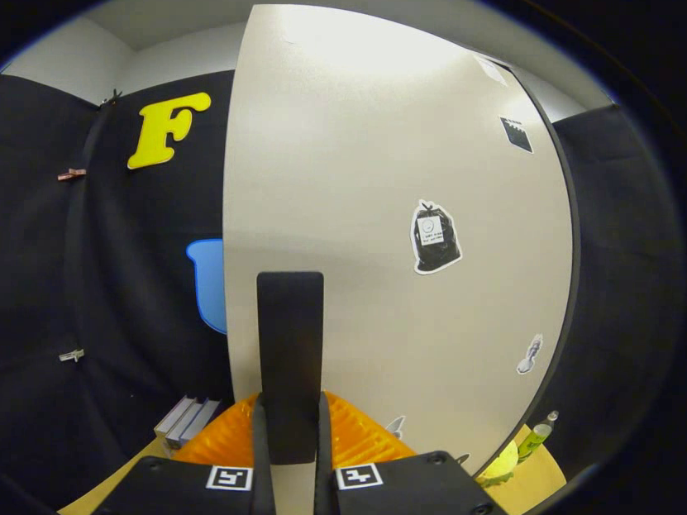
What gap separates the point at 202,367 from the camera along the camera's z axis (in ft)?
2.08

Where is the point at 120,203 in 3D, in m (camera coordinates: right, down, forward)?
(-0.662, -0.215, 0.607)

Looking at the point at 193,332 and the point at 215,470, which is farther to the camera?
the point at 193,332

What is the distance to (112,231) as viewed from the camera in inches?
23.31

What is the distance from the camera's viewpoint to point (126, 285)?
0.59 meters

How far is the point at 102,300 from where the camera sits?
22.54 inches

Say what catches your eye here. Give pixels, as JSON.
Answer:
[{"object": "cabinet door", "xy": [388, 223]}]

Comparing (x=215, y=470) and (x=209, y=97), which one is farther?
(x=209, y=97)

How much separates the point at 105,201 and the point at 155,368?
2.089 feet

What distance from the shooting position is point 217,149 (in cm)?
65.6

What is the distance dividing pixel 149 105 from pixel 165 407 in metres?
1.20

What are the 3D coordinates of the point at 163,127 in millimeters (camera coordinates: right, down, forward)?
(-534, -500, 624)

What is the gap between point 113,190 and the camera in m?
0.60

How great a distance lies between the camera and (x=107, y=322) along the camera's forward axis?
57.0 centimetres

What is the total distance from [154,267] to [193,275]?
0.13 metres

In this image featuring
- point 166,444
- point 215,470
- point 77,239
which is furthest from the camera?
point 77,239

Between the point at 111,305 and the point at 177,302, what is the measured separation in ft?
0.79

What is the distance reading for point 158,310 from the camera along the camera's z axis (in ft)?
2.03
